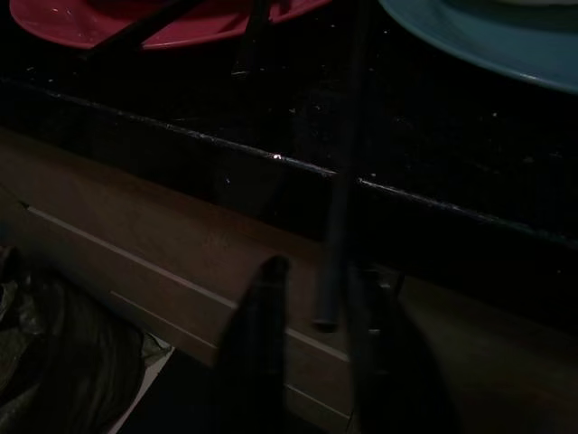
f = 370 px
Input: Guess how far pixel [83, 289] is from the lens. Report lengths in m.
Output: 0.783 metres
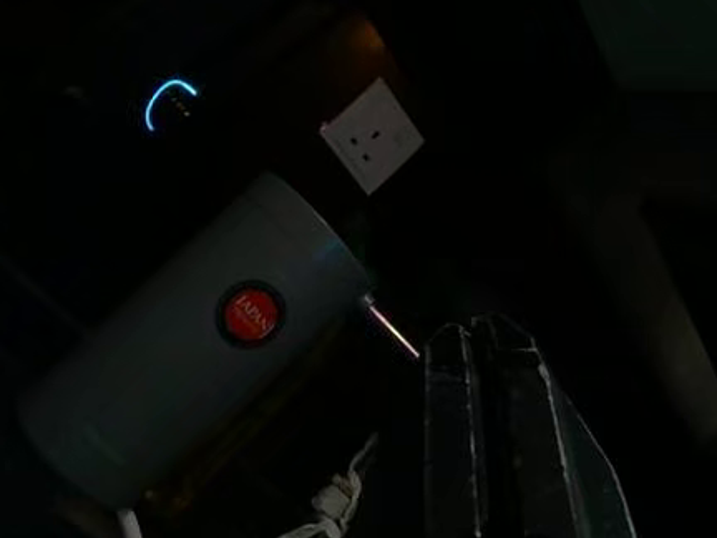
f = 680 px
Input: Guess how far pixel [251, 279] is from the lens. Report lengths in m.
Output: 0.472 metres
